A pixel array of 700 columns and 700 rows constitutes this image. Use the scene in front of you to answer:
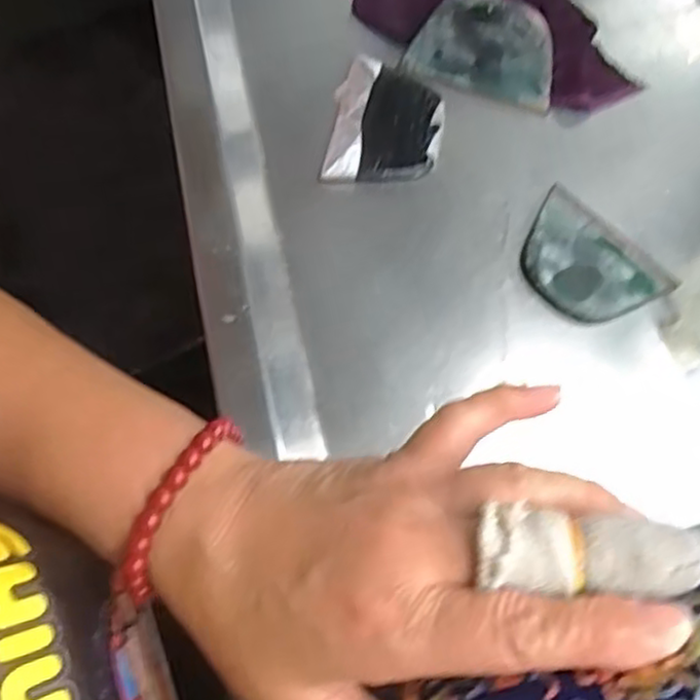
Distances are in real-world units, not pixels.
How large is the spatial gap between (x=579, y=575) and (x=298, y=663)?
0.084 m

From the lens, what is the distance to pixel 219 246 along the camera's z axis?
0.372 metres

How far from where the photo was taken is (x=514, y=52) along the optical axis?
407mm

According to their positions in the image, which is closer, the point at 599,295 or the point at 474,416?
the point at 474,416

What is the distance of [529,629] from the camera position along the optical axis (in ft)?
0.651

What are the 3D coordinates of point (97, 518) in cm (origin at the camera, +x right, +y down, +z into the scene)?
(-8.2, 5.5, 25.0)

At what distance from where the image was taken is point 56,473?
259mm

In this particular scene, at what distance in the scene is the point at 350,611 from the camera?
208mm

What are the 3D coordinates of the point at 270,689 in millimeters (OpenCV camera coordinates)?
(-22, 98, 221)

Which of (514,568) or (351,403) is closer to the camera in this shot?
(514,568)

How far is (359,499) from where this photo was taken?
0.232 m

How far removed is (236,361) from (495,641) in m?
0.193

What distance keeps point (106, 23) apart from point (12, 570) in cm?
124.9

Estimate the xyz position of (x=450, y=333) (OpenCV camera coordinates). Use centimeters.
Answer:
(5.2, -0.9, 36.3)

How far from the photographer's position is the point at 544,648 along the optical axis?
196 millimetres

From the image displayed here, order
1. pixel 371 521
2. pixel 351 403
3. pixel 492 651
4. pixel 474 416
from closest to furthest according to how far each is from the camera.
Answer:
pixel 492 651 < pixel 371 521 < pixel 474 416 < pixel 351 403

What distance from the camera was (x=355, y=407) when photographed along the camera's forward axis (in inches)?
13.82

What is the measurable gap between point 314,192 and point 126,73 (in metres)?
0.973

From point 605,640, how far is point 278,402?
19.1 cm

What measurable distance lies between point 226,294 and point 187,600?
0.543 feet

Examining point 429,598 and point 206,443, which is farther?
point 206,443

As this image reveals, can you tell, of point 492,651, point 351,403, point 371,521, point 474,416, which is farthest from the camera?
point 351,403

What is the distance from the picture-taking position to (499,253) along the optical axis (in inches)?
14.91
